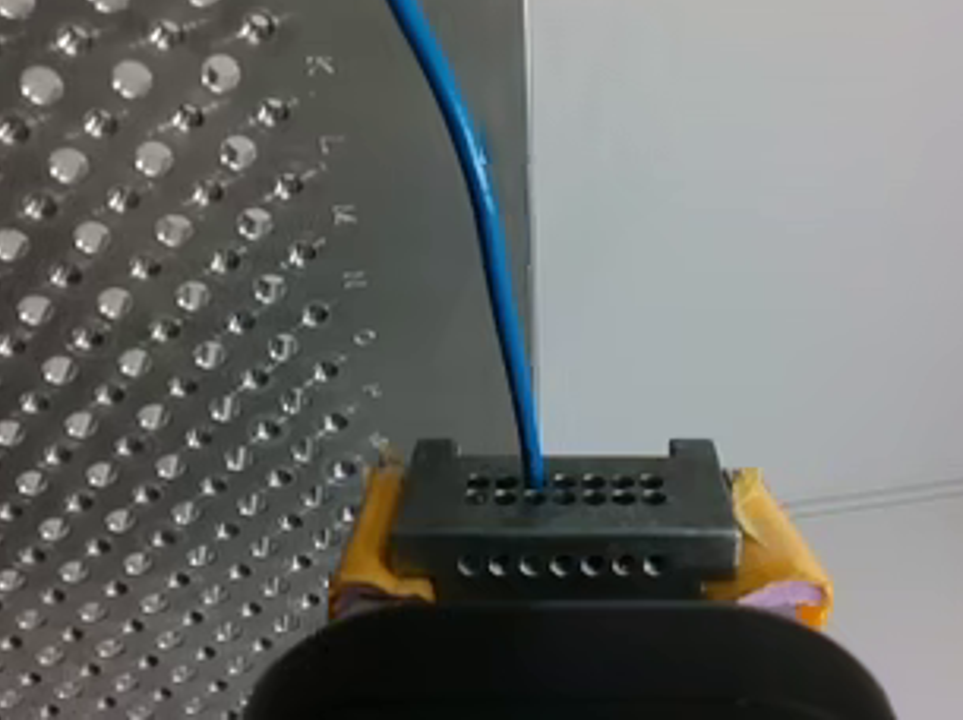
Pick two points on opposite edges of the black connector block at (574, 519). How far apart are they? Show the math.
True size: about 4.0 cm
Edge pixels: (396, 519), (734, 519)
Size in pixels = 734 - 396 = 338 px
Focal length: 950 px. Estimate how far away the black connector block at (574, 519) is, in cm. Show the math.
Depth = focal length * true size / size in pixels = 950 * 4.0 / 338 = 11.2 cm
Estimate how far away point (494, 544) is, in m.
0.110
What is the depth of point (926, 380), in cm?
123.4
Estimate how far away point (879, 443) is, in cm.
128.8
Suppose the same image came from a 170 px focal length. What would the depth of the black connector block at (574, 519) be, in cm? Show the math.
Depth = focal length * true size / size in pixels = 170 * 4.0 / 338 = 2.0 cm
